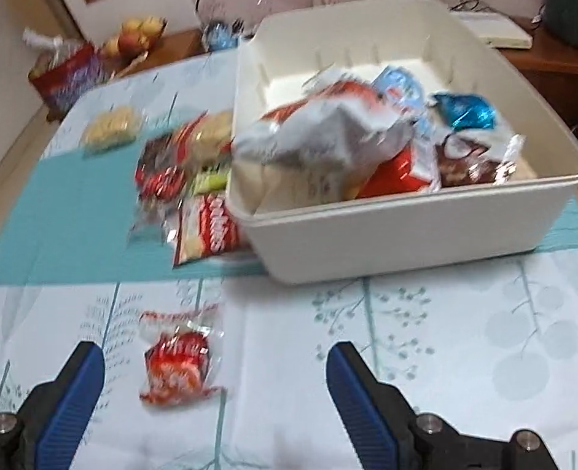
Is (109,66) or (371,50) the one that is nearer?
(371,50)

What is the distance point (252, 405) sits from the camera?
0.740ft

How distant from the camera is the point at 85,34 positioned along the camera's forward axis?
1.17m

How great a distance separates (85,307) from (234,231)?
0.15 m

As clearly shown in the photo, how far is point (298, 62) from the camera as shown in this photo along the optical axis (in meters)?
0.44

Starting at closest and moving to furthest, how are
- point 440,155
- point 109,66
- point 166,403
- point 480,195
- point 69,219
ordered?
point 480,195, point 166,403, point 440,155, point 69,219, point 109,66

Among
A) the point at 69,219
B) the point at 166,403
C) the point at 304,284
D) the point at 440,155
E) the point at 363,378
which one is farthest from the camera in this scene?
the point at 69,219

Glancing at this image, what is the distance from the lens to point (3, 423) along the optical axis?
0.183 ft

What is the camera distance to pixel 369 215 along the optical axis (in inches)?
7.97

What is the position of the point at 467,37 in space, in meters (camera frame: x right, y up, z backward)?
(0.194, 0.200, -0.320)

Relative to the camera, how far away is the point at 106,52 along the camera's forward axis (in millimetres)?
1049

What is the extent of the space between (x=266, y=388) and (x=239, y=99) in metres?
0.22

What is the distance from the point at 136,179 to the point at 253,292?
7.87 inches

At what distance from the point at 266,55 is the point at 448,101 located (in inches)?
9.78

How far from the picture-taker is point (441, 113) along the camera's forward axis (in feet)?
0.89

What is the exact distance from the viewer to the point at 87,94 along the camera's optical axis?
590 mm

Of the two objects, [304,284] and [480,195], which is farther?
[304,284]

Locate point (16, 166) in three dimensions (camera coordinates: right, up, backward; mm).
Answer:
(-1662, 454, -1857)

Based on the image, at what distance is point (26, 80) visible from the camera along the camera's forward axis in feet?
6.43

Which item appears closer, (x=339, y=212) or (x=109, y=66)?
(x=339, y=212)

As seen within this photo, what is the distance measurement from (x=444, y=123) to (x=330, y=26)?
22.4 centimetres

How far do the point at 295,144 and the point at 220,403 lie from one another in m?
0.17

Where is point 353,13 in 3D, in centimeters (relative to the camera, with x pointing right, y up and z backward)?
(8.9, 26.2, -39.0)
